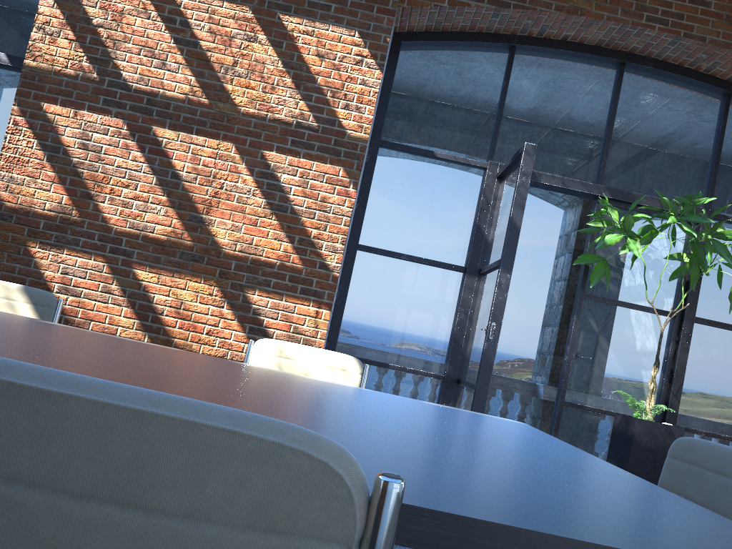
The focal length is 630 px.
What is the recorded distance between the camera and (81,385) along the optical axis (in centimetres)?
45

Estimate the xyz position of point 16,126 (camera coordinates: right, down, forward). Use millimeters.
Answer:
(-2386, -1179, 4320)

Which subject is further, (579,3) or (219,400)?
(579,3)

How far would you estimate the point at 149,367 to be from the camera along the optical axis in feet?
5.47

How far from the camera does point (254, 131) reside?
172 inches

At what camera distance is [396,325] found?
189 inches

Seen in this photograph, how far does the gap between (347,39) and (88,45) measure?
178 cm

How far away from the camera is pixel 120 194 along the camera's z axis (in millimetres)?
4312

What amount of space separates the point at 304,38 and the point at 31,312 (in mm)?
2673

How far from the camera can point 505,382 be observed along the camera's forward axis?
8.11 m

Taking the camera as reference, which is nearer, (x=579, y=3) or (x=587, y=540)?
(x=587, y=540)

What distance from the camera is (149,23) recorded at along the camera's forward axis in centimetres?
439

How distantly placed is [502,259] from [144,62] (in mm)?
2793

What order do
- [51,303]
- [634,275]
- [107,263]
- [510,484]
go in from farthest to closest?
[634,275] → [107,263] → [51,303] → [510,484]

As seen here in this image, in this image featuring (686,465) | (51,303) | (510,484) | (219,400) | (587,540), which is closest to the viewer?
(587,540)

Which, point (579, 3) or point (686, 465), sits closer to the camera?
point (686, 465)

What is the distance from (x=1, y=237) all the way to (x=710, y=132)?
5.27 meters

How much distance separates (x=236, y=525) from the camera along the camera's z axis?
1.47 ft

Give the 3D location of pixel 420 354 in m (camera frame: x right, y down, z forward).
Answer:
(0.41, 0.41, 4.78)

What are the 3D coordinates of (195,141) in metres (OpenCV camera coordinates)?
(-1.17, -1.08, 4.35)

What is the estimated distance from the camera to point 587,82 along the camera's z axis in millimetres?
4953

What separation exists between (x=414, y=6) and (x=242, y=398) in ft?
12.7

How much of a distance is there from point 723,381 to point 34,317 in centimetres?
470
